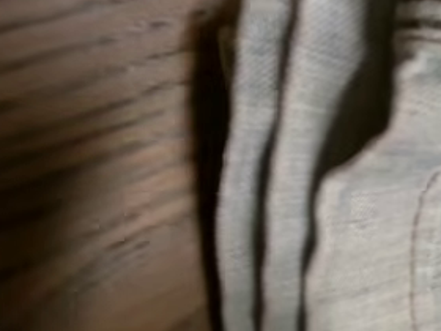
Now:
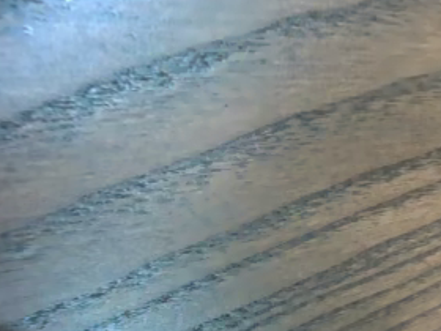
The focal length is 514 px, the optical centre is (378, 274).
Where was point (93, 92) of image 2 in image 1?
out of view
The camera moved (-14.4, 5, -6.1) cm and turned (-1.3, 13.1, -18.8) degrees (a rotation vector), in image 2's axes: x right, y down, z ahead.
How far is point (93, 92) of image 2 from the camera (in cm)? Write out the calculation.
Match in image 1: out of view, so can't triangulate
Depth ≈ 6.4 cm
